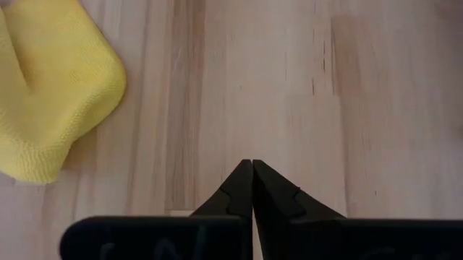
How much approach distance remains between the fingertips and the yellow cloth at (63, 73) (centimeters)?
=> 7.9 centimetres
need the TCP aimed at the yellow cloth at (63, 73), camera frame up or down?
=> up
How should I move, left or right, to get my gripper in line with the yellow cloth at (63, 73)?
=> left
